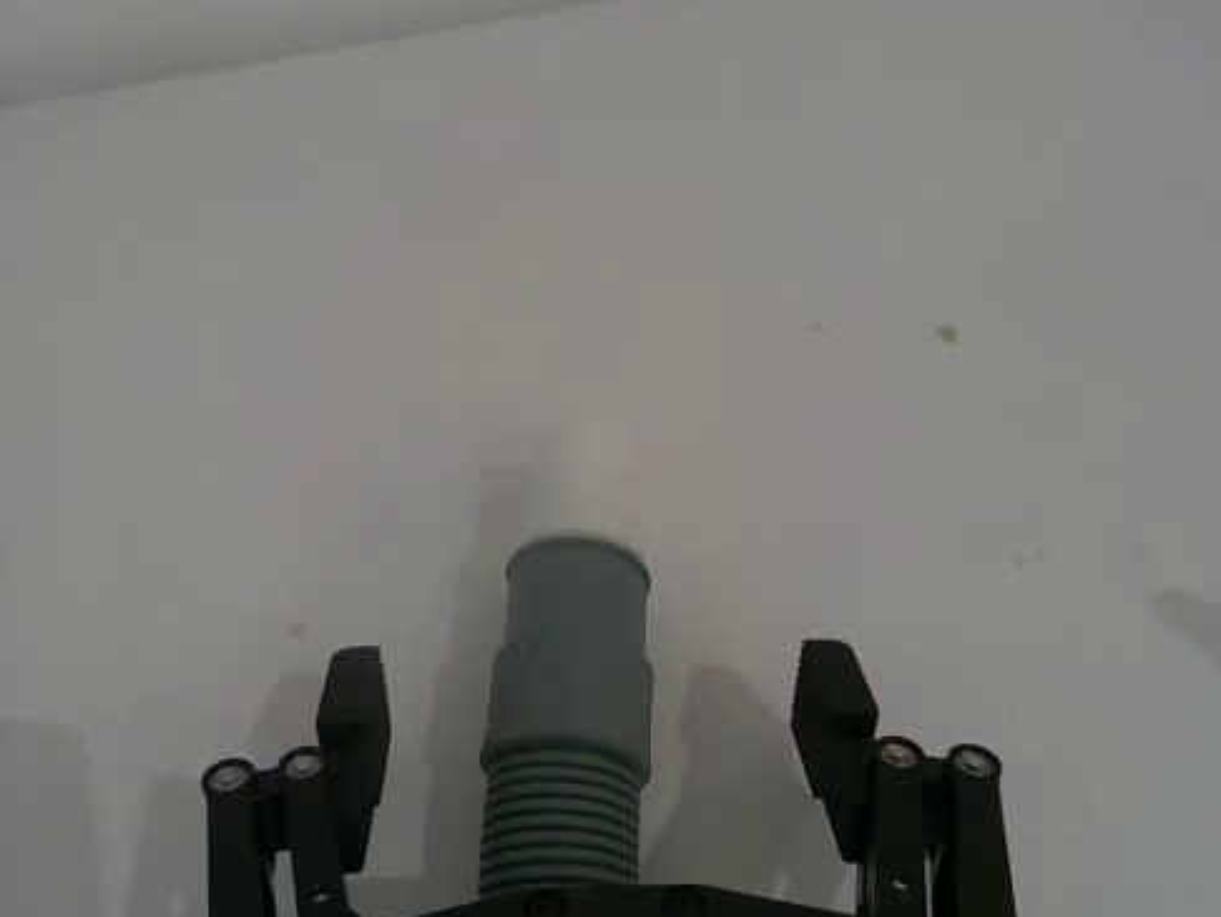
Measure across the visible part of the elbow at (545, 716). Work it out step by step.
True size ≈ 2.6 cm
Edge pixels: (487, 714), (650, 720)
Apparent size = sqrt((650 - 487)^2 + (720 - 714)^2) = 163 px
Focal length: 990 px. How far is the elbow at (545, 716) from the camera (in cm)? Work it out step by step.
Depth = focal length * true size / apparent size = 990 * 2.6 / 163 = 15.8 cm
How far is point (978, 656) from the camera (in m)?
0.196
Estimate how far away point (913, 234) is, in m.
0.263
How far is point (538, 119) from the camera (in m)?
0.278
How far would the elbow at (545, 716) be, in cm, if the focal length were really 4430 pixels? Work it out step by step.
Depth = focal length * true size / apparent size = 4430 * 2.6 / 163 = 70.7 cm
